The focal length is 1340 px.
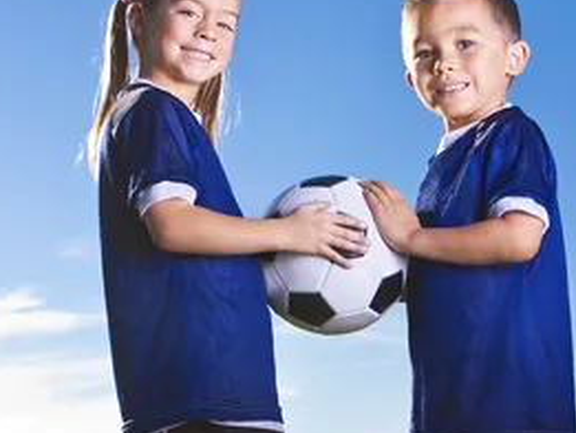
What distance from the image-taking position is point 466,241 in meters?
4.49

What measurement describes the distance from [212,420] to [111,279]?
2.07 feet

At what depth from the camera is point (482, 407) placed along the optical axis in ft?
14.6

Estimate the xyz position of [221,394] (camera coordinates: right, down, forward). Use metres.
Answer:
(-0.21, 0.56, 4.18)

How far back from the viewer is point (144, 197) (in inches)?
169

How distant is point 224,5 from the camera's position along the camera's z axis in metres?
4.69

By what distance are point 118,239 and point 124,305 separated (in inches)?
9.2

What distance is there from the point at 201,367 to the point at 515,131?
1.41 metres

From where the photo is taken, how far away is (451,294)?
4577 millimetres

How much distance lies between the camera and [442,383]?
4556mm

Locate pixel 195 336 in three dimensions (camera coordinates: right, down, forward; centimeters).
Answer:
(-29, 38, 422)

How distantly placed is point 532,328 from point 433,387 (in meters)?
0.39

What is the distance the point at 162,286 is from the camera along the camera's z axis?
4.30m

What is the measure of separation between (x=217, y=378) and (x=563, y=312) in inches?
50.8

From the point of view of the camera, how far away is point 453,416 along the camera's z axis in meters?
4.50

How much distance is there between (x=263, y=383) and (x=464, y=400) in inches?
27.6

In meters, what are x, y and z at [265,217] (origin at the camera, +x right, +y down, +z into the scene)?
(-0.08, 0.00, 4.73)

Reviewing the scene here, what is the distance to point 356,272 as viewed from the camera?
460 cm
